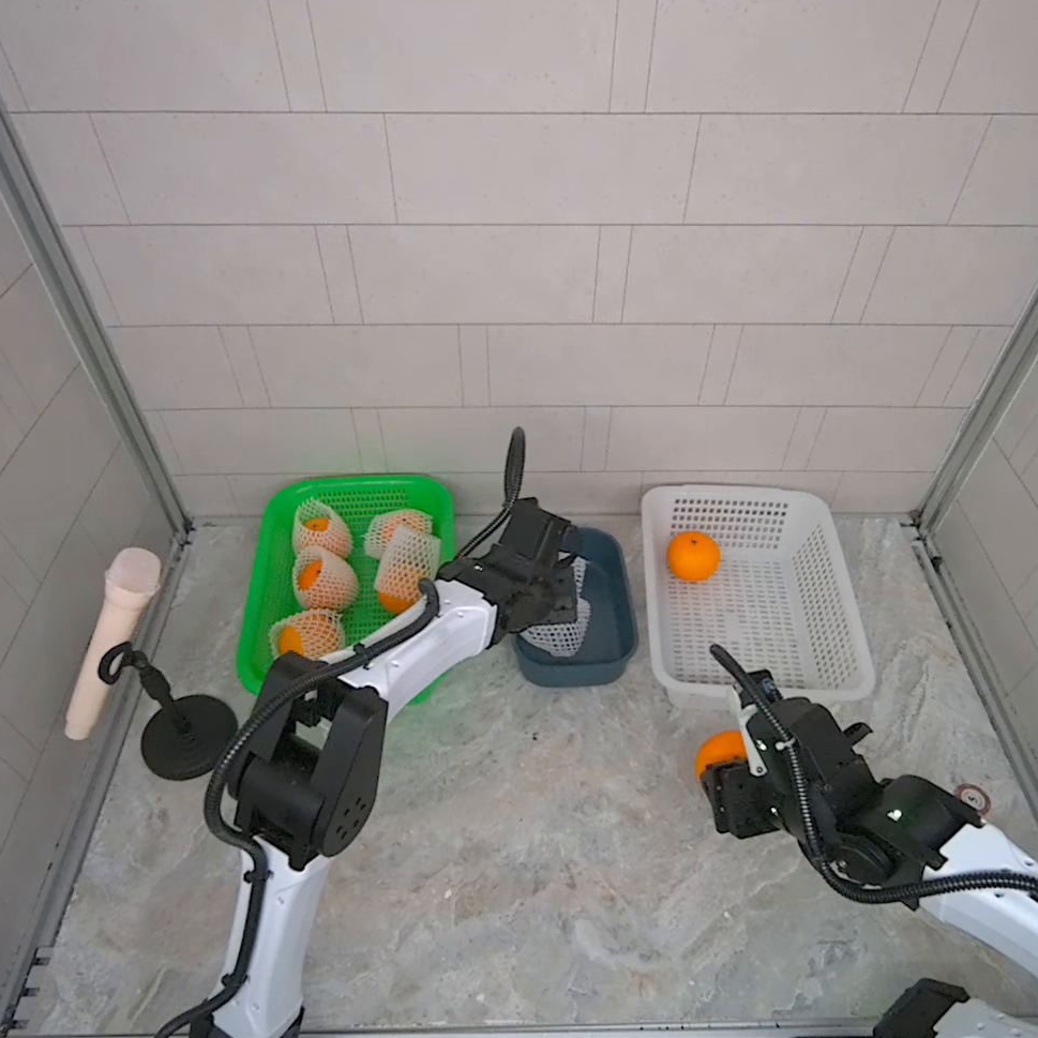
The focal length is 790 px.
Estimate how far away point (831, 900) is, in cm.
86.1
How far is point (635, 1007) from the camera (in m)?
0.79
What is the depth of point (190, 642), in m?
1.07
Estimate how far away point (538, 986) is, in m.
0.81
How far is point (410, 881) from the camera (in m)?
0.87
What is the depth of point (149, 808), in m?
0.92
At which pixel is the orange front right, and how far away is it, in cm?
(693, 556), 112.2 cm
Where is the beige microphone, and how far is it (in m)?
(132, 574), 0.763 m
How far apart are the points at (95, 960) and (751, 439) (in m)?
1.04
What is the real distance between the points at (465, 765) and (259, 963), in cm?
38.7
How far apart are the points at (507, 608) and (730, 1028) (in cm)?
48.6
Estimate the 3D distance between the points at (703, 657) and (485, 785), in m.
0.34
